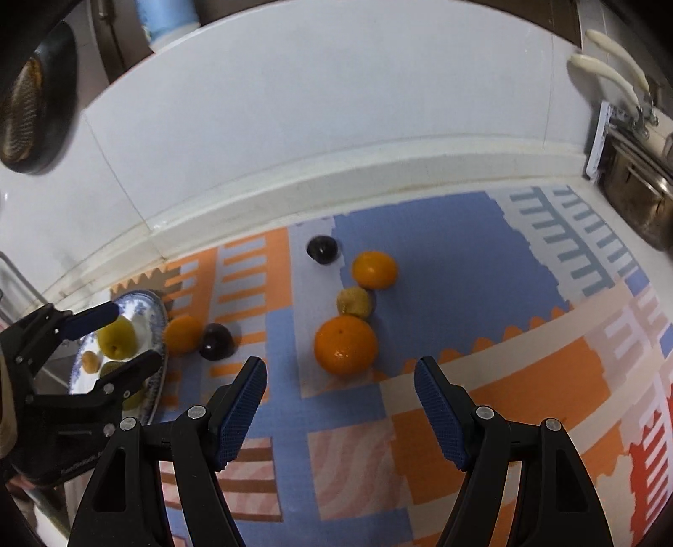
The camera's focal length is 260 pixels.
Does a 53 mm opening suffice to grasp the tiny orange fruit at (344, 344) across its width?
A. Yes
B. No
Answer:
A
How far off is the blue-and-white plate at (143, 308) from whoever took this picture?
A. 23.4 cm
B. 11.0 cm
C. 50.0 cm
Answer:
A
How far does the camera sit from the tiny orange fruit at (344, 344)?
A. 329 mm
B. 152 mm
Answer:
B
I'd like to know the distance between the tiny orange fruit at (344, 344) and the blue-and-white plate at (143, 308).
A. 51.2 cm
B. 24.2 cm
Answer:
B
